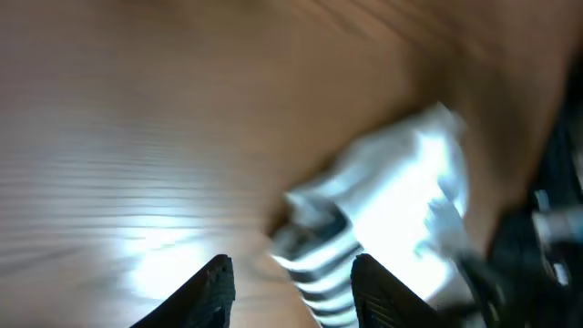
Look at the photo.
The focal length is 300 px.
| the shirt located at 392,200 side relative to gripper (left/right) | right |
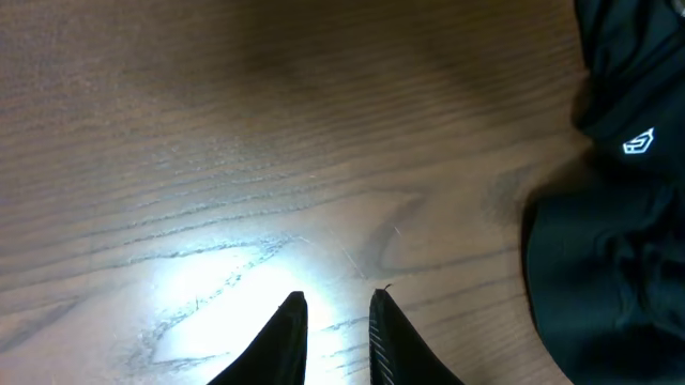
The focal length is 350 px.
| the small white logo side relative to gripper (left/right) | right |
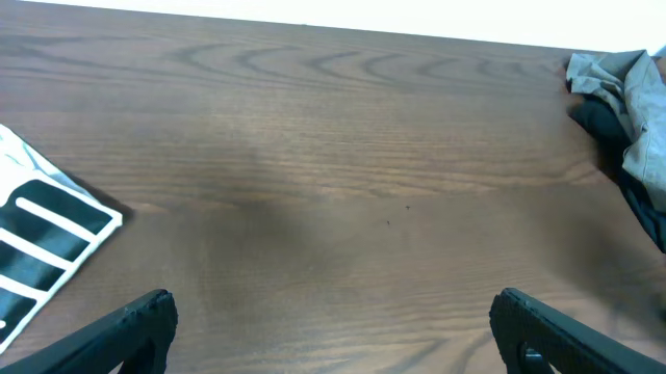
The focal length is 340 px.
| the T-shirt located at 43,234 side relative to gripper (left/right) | left |
